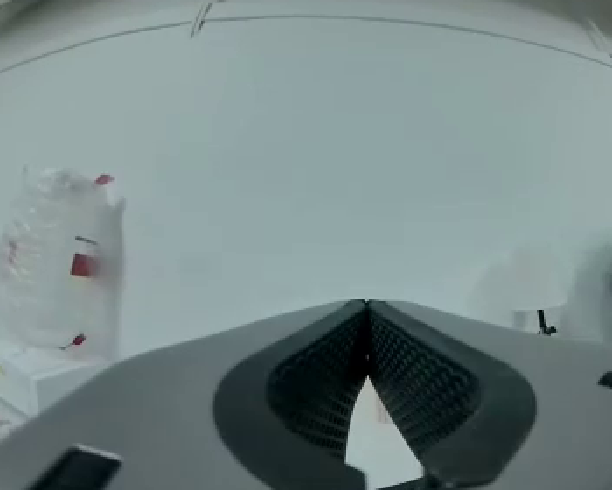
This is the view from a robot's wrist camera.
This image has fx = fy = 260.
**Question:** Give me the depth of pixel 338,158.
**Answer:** It's 30.6 in away.

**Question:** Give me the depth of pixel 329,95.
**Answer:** It's 32.0 in away.

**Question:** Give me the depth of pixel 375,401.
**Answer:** It's 26.0 in away.

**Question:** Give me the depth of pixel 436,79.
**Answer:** It's 30.7 in away.

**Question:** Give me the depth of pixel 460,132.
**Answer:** It's 29.3 in away.

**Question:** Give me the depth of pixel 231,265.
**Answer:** It's 30.2 in away.

